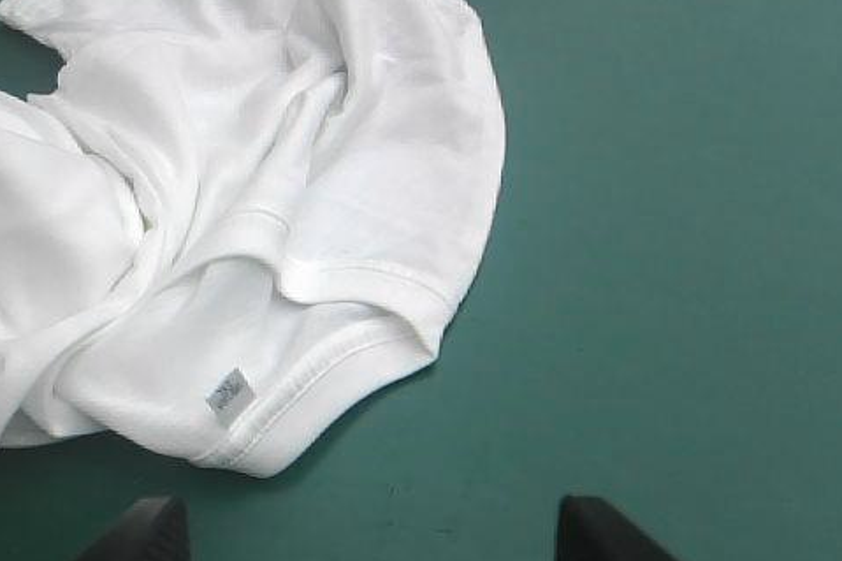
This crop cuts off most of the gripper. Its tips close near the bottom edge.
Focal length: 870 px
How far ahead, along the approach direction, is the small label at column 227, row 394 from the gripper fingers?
about 18.7 cm
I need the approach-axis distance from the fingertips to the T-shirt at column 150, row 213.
about 25.4 cm
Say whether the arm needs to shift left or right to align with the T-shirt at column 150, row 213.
left
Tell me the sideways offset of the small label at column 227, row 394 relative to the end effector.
left by 5.0 cm
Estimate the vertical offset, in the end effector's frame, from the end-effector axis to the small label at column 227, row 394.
down by 6.2 cm
